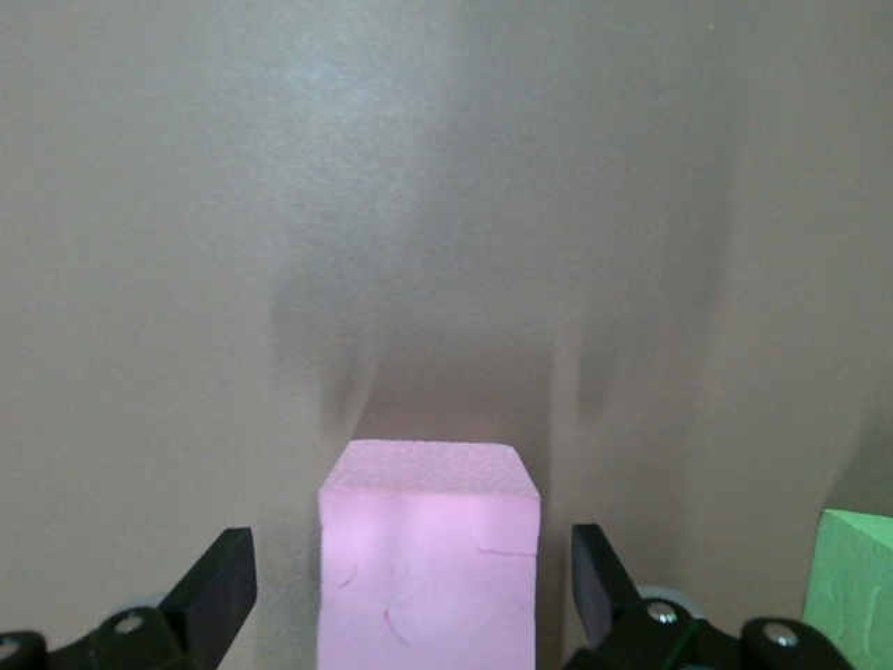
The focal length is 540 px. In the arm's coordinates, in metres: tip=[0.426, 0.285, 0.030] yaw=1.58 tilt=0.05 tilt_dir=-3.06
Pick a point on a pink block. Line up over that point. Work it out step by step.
Pink block: at (433, 522)
Spot straight below the gripper: (413, 533)
Offset right in the image ≈ 0.006 m
Offset up in the image ≈ 0.013 m
Image right, in the arm's axes = (cos(yaw), sin(yaw)) = (cos(1.58), sin(1.58)) = (-0.009, 1.000)
Image up, in the arm's axes = (-sin(yaw), cos(yaw)) = (-1.000, -0.009)
Move = offset right · image right + offset up · image up = 0.006 · (-0.009, 1.000) + 0.013 · (-1.000, -0.009) = (-0.013, 0.006) m
New position = tip + move = (0.426, 0.285) + (-0.013, 0.006) = (0.413, 0.291) m
Length of the move = √((-0.013)² + 0.006²) = 0.014 m
Lined up to begin with (within 0.02 m)? 0.014 < 0.02, so yes
